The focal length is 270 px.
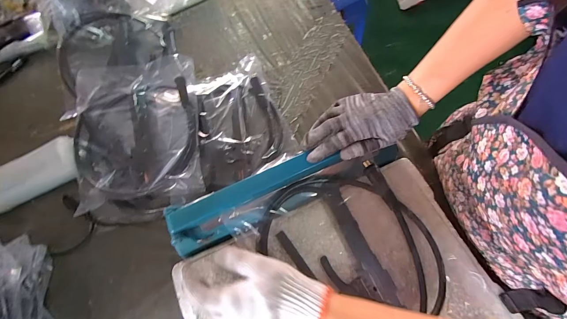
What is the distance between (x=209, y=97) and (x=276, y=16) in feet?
0.928

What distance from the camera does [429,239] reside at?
15.09 inches

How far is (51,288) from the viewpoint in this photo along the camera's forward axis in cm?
45.5

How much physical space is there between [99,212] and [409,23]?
5.880ft

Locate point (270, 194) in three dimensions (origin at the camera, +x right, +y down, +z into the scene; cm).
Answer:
(-2.0, 5.2, 41.2)

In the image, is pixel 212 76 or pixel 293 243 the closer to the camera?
pixel 293 243

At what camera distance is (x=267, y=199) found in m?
0.412

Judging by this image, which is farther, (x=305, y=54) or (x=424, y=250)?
(x=305, y=54)

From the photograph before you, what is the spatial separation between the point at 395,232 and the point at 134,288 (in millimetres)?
423

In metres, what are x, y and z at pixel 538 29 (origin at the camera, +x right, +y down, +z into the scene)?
(0.275, -0.140, 0.294)

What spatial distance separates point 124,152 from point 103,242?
0.162 meters

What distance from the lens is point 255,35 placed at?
25.64 inches

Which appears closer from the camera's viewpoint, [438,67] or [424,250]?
[438,67]

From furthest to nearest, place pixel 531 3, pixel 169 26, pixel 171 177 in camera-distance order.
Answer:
pixel 169 26, pixel 171 177, pixel 531 3

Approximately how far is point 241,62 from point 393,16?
1.430m

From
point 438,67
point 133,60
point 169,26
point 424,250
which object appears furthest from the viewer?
point 169,26

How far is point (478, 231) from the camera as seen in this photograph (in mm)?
355

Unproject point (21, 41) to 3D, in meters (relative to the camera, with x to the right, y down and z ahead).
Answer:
(-0.597, -0.269, 0.623)

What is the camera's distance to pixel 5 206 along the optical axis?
0.489m

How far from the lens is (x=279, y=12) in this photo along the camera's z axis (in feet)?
2.228

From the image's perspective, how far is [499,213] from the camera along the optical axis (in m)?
0.245

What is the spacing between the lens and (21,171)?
49.0 centimetres

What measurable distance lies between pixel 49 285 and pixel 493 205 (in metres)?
0.639
